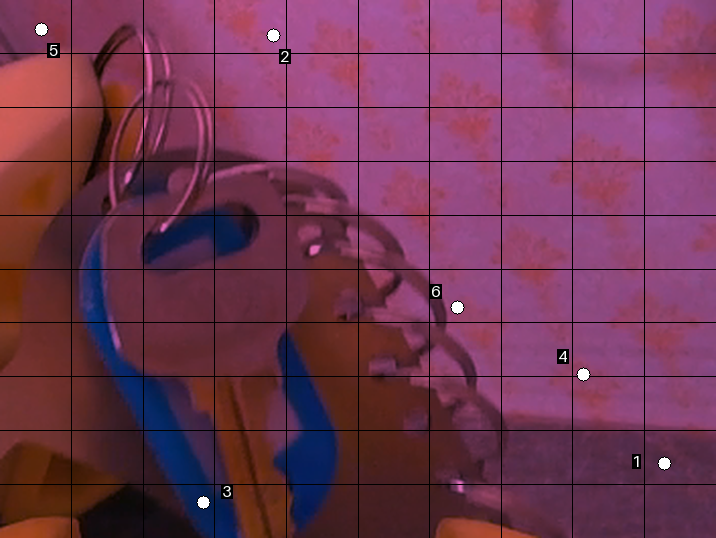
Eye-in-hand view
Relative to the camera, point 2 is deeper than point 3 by 48.5 cm.
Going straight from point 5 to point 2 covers 27.2 cm.
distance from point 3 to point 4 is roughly 58.2 cm
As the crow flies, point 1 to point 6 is 18.9 cm.
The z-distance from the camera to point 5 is 71.1 cm.
